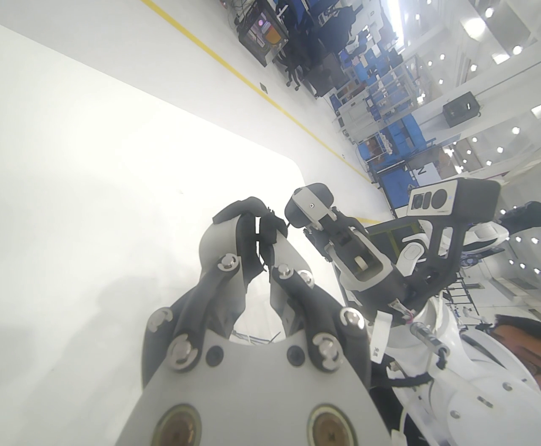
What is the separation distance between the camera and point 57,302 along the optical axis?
174 mm

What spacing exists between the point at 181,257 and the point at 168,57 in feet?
5.57

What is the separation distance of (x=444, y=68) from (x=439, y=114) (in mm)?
1124

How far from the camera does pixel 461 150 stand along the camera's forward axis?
18.428 feet

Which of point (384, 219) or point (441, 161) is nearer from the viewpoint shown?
point (384, 219)

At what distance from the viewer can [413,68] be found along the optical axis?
4.85 metres

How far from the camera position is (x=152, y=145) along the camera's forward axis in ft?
0.99

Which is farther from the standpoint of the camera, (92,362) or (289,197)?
(289,197)

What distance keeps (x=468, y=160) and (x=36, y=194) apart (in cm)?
862.8

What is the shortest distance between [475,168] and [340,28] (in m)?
6.08

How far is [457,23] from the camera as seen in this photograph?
4.55m

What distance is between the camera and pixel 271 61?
2802 mm

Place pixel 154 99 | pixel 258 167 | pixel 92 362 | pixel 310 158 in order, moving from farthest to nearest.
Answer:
pixel 310 158 > pixel 258 167 > pixel 154 99 > pixel 92 362

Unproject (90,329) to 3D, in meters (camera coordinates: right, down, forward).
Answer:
(-0.165, 0.105, 0.184)

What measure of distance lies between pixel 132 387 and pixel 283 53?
13.000ft

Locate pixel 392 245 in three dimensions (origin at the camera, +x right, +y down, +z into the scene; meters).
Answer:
(1.921, 0.348, 2.735)

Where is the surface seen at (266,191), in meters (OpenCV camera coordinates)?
(0.018, -0.079, 0.490)

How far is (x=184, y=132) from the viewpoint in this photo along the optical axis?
35.9 centimetres

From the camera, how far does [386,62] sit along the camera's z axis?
493.8 centimetres

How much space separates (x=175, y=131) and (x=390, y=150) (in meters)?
6.61

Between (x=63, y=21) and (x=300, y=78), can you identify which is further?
(x=300, y=78)

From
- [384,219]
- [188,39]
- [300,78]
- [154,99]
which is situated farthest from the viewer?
[384,219]

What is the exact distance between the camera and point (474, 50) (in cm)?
463.2
